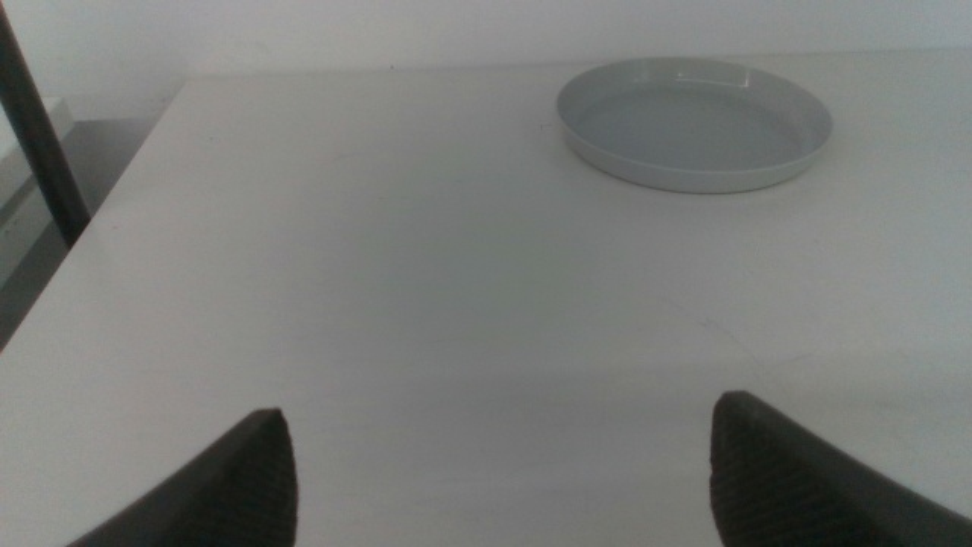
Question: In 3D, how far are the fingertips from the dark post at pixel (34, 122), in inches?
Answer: About 14.5 in

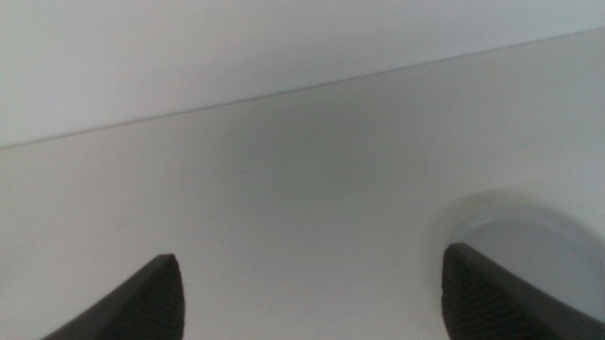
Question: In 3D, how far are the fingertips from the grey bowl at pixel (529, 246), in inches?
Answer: About 17.5 in

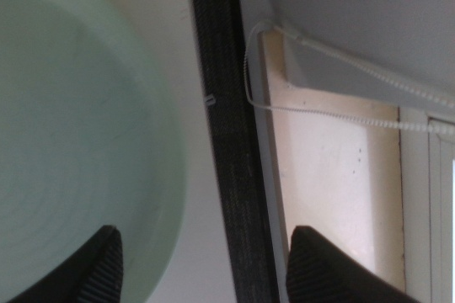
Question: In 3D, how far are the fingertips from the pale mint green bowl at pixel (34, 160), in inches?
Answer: About 3.9 in

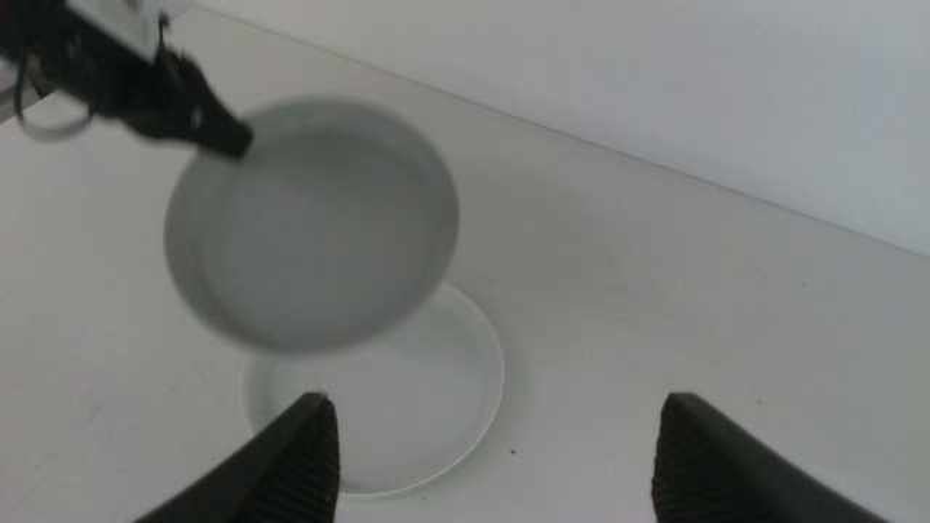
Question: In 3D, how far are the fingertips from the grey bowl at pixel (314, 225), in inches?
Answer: About 13.7 in

